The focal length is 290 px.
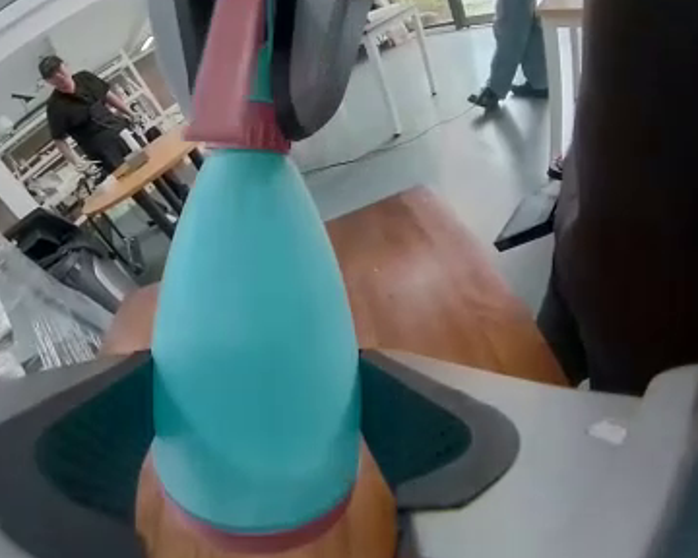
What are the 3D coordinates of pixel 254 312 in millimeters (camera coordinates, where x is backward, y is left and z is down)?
(-70, 22, 9)

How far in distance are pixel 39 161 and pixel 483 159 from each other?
14.064 ft

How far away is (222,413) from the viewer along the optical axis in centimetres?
6.8

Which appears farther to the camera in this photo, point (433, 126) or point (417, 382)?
point (433, 126)

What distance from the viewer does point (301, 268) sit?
3.01 inches

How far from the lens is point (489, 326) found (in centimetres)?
28.5

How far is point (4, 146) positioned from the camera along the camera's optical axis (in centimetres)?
158.2

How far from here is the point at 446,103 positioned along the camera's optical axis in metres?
2.087

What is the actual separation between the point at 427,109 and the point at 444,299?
7.544ft

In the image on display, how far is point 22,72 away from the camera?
140.0cm

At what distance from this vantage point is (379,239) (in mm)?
393

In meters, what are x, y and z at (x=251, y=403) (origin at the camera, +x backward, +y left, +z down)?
(-0.069, 0.022, 0.032)

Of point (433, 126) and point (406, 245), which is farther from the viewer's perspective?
point (433, 126)

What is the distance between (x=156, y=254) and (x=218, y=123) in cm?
237.2

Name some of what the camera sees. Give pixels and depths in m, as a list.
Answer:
- teal spray bottle [243, 345]: 0.069 m

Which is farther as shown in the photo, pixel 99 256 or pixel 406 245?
pixel 99 256

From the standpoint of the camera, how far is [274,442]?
2.82 inches

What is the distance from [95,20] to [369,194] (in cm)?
393.7
